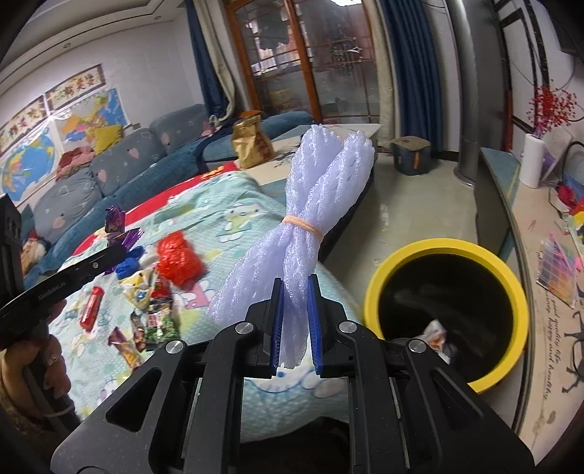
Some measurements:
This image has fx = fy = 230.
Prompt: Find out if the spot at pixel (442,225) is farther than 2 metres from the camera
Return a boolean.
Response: false

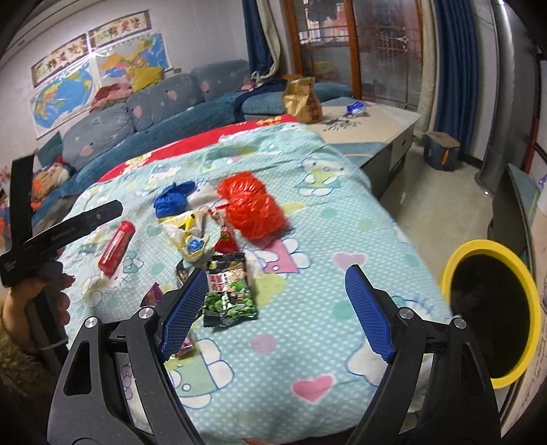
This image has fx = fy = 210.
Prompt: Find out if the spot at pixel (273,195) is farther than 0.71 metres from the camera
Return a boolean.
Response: false

